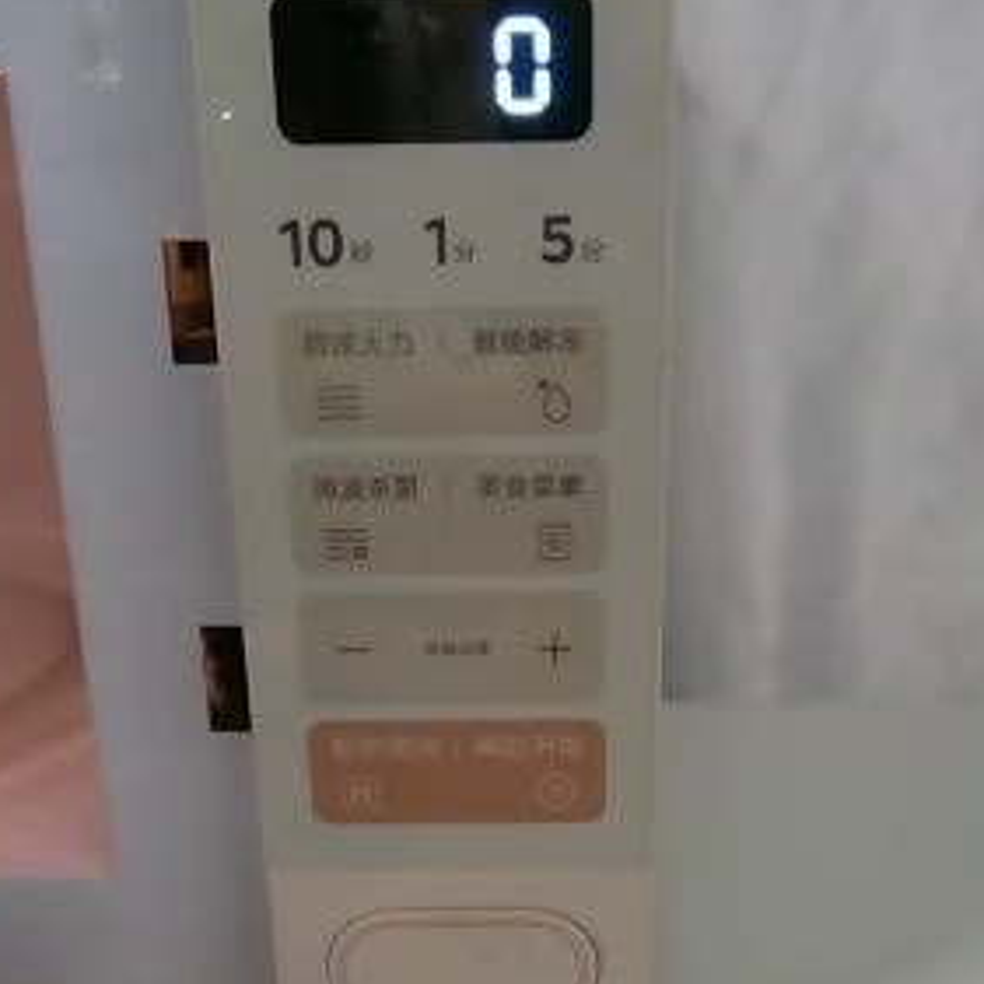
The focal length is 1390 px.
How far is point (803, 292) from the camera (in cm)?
53.5
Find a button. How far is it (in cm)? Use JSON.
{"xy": [463, 971], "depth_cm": 29.1}
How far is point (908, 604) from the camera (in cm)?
58.4
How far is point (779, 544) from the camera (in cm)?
57.6
